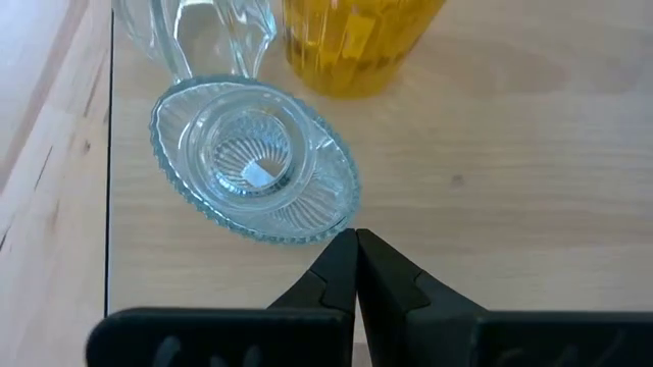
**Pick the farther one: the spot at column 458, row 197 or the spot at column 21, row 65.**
The spot at column 21, row 65

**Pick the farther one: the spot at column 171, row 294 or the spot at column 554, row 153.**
The spot at column 554, row 153

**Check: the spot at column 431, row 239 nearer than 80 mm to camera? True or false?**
False

